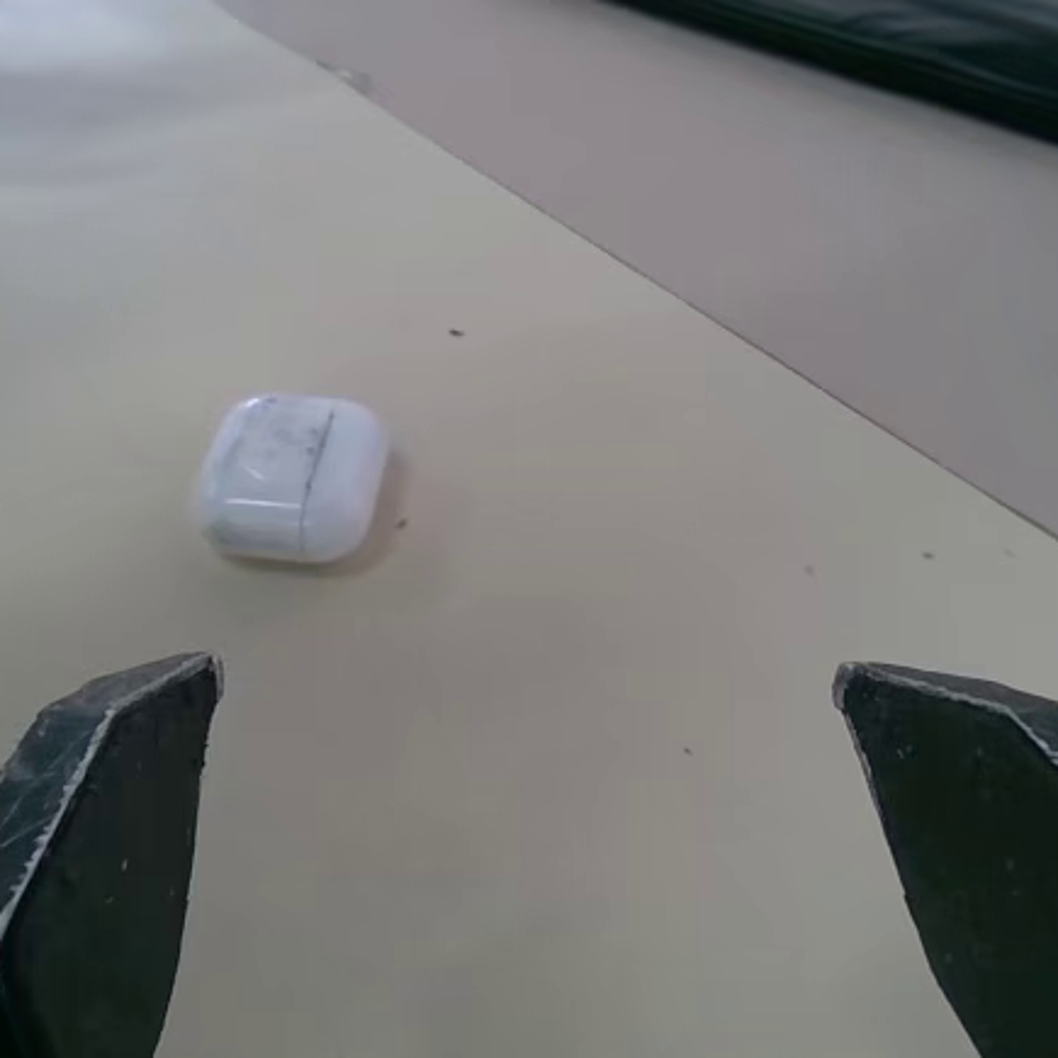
The true width of the case at (293,477) is 4.0 cm.
Seen from the camera, the case at (293,477) lies at a depth of 21.3 cm.
